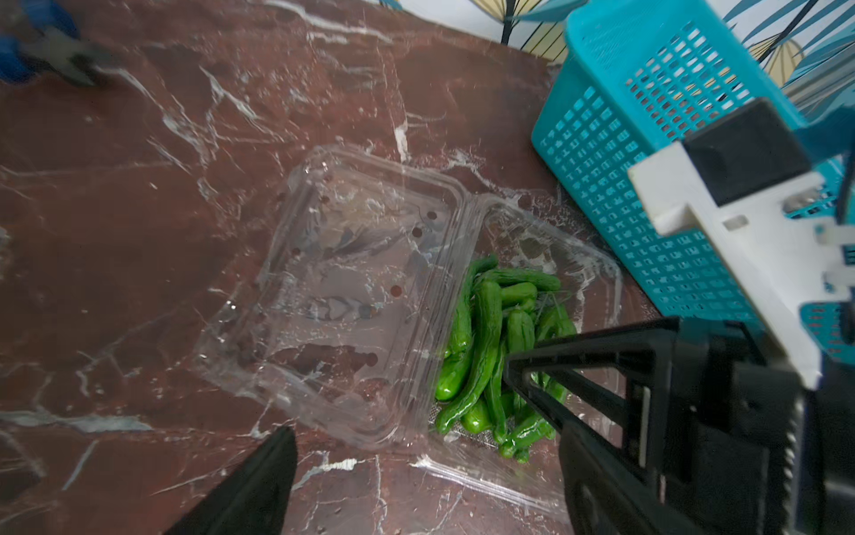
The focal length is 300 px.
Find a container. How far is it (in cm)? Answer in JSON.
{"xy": [325, 340], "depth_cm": 20.9}
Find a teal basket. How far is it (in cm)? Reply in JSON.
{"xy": [657, 73], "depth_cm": 36.7}
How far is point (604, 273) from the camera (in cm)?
31.2
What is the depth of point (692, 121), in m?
0.363
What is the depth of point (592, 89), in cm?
23.8
